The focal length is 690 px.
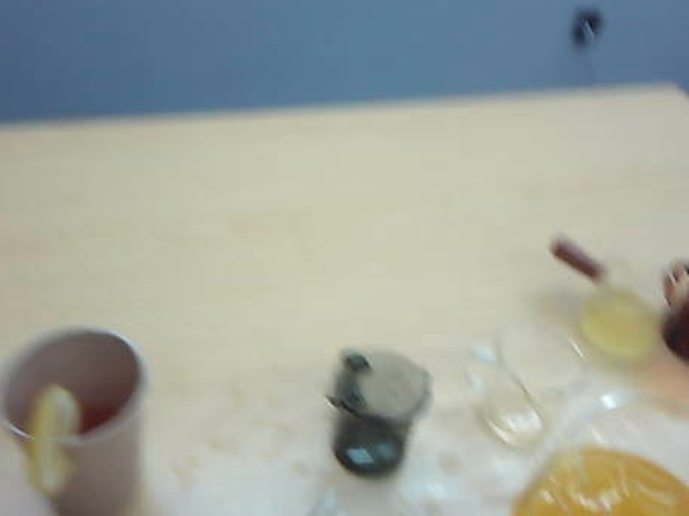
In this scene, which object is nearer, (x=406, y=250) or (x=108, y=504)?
(x=108, y=504)

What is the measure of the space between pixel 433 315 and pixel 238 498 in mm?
224

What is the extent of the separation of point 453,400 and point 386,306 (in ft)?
0.335

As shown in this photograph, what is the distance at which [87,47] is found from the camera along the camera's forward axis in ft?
5.307

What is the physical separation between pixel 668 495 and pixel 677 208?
53.5 cm

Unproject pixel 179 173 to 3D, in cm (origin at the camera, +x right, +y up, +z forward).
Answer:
(-15.9, 8.1, 66.6)

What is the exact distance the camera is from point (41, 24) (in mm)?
1554

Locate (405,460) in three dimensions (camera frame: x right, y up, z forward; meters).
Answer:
(0.040, -0.134, 0.446)

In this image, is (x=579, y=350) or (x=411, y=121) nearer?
(x=579, y=350)

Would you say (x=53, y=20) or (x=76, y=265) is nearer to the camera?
(x=76, y=265)

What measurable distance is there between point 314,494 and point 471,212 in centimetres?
34.9

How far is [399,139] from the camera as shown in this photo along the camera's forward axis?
764 mm

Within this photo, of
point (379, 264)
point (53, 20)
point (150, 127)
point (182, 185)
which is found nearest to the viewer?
point (379, 264)

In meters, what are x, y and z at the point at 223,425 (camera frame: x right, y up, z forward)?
(-0.081, -0.112, 0.450)

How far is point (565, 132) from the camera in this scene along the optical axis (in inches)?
32.37

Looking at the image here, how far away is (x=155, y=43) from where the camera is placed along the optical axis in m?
1.668

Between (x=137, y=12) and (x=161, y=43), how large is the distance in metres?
0.090

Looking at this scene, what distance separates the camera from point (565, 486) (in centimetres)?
24.9

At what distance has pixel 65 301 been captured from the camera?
519 millimetres

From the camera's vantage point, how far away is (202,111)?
183.1 centimetres

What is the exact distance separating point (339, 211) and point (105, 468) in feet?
1.168

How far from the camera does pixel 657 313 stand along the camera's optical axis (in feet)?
1.914

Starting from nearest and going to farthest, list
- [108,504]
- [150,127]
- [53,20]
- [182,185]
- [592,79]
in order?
[108,504] < [182,185] < [150,127] < [53,20] < [592,79]
